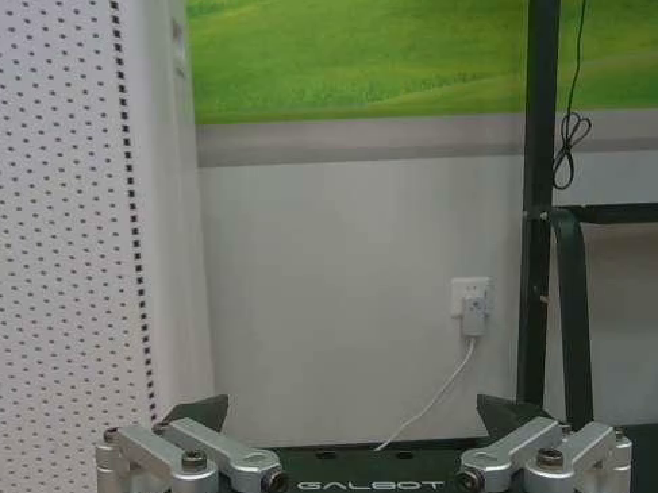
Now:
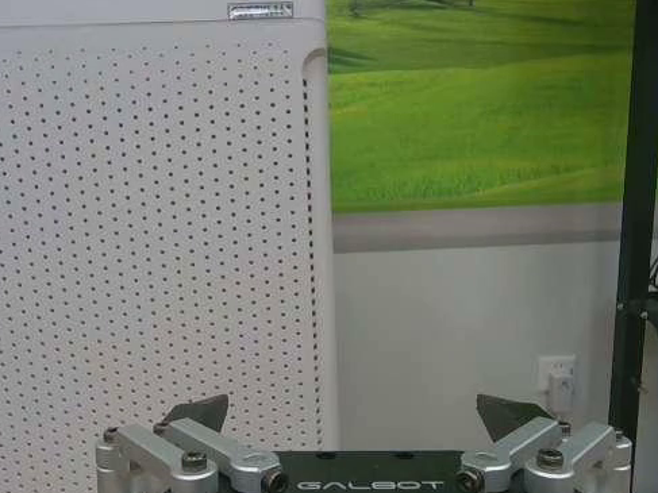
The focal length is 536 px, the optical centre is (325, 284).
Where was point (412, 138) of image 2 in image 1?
[310, 42]
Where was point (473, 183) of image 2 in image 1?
[376, 90]
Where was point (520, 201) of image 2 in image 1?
[426, 111]
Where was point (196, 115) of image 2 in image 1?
out of view
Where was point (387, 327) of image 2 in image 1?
[289, 246]
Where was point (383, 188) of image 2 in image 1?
[280, 96]
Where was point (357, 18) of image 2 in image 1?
out of view
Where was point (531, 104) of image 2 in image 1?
[434, 6]
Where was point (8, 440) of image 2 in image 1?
out of view
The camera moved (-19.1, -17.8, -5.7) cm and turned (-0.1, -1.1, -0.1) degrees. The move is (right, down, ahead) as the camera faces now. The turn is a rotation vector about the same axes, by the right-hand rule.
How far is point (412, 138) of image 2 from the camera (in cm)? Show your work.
In image 1: (310, 42)
Lens distortion: small
Corrected for the turn = (310, 42) rotated by (0.1, 1.1, 0.1) degrees = (321, 41)
Disparity in y = 41 - 138 = -97 px
Pixels from centre = 41 - 284 = -243 px
Depth = (focal length * move down - pixels from centre * move ahead) / disparity = (536 * (-17.8) - (-243) * (-5.7)) / (-97) = (-9540.8 - 1385.1) / (-97) = -10925.9 / (-97) = 112.6 cm
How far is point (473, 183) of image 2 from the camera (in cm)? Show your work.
In image 1: (376, 90)
Lens distortion: small
Corrected for the turn = (376, 90) rotated by (0.1, 1.1, 0.1) degrees = (387, 89)
Disparity in y = 89 - 183 = -94 px
Pixels from centre = 89 - 284 = -195 px
Depth = (focal length * move down - pixels from centre * move ahead) / disparity = (536 * (-17.8) - (-195) * (-5.7)) / (-94) = (-9540.8 - 1111.5) / (-94) = -10652.3 / (-94) = 113.3 cm
